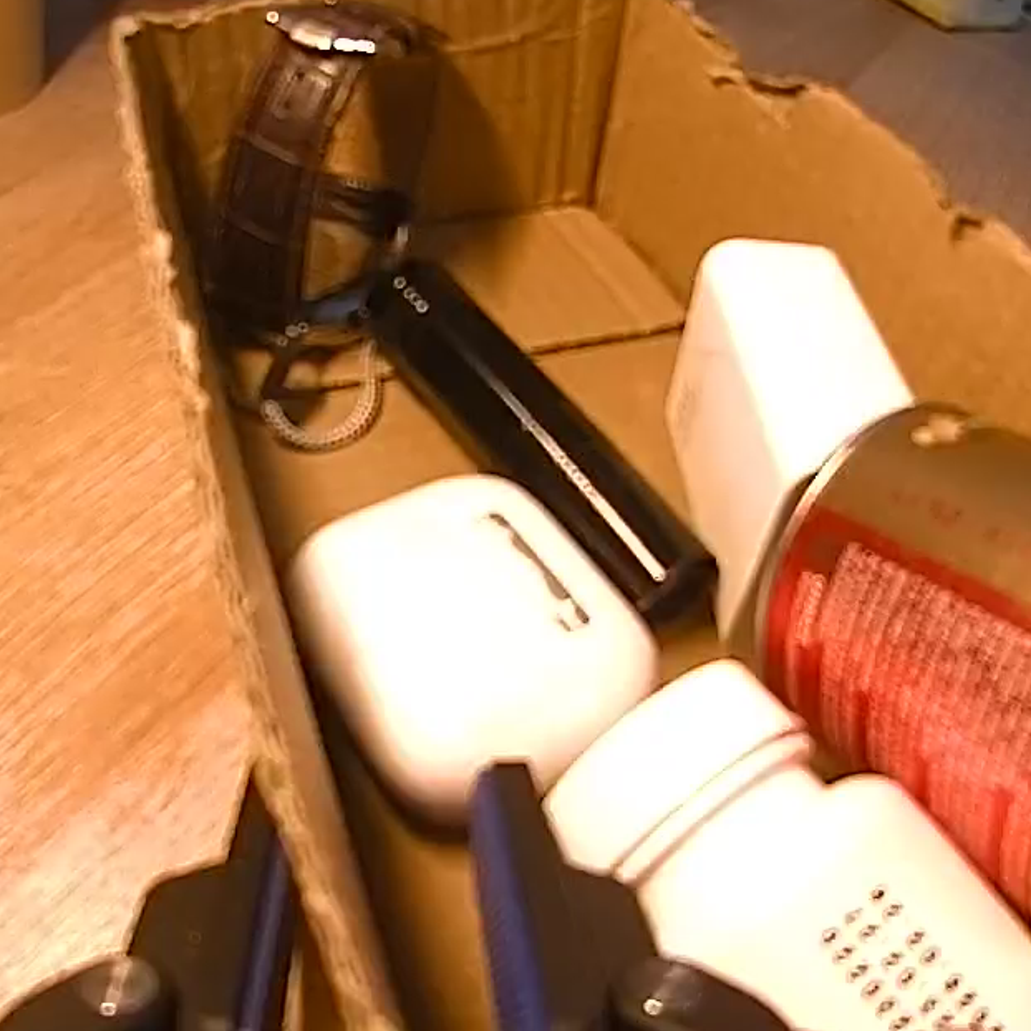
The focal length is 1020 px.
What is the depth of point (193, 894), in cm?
9.0
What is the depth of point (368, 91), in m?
0.185
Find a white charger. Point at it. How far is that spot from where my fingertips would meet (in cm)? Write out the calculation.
Where the fingertips would meet: pixel (374, 805), depth: about 13.1 cm
White charger: pixel (463, 634), depth: about 13.5 cm
Ahead = object depth - fingertip depth = 13.5 - 13.1 = 0.4 cm
Right of the fingertips: about 1.2 cm
Down from the fingertips: about -2.2 cm
Total distance = sqrt(ahead^2 + right^2 + down^2) = sqrt(0.4^2 + 1.2^2 + (-2.2)^2) = 2.5 cm
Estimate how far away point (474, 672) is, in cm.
13.1
